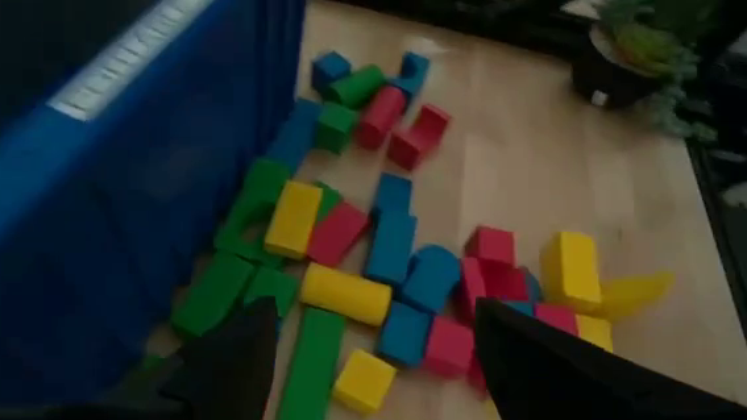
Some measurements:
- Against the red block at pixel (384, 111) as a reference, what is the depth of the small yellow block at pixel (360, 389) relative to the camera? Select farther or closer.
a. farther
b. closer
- b
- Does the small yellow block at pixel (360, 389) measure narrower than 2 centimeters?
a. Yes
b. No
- b
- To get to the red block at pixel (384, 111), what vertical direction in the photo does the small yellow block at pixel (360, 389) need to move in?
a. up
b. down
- a
